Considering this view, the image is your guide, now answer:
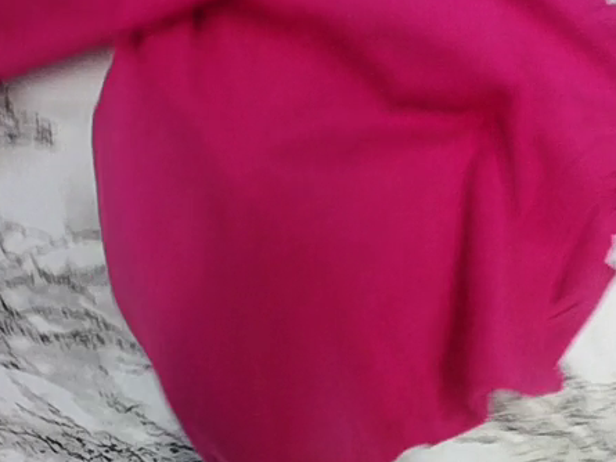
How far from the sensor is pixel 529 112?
0.220 meters

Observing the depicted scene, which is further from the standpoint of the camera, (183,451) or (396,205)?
(396,205)

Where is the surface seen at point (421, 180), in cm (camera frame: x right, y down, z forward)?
(5.0, -2.2, 20.6)

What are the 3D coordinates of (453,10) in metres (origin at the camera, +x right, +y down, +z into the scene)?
(0.075, -0.112, 0.219)

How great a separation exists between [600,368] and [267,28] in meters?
0.237

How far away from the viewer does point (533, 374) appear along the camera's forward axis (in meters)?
0.199

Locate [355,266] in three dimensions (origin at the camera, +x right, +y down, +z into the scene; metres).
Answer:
(0.018, 0.014, 0.187)

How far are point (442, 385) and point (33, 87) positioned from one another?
236mm

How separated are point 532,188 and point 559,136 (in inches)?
1.44

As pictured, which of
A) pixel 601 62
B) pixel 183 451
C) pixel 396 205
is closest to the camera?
pixel 183 451

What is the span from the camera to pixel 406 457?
0.610 ft

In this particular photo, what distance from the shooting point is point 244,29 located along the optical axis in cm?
21.2

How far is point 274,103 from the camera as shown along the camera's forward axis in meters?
0.203

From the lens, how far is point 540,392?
0.201 m

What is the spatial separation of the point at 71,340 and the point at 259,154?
0.111 meters

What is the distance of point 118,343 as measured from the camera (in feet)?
0.595

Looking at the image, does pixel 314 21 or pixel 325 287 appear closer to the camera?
pixel 325 287

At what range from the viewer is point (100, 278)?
18.7 centimetres

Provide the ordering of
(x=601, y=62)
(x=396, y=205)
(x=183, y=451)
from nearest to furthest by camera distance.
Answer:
1. (x=183, y=451)
2. (x=396, y=205)
3. (x=601, y=62)

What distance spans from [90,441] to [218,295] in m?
0.084

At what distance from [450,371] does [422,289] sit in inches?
1.44

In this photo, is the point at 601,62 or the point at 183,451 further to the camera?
the point at 601,62

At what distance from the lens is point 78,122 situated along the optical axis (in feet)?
0.665
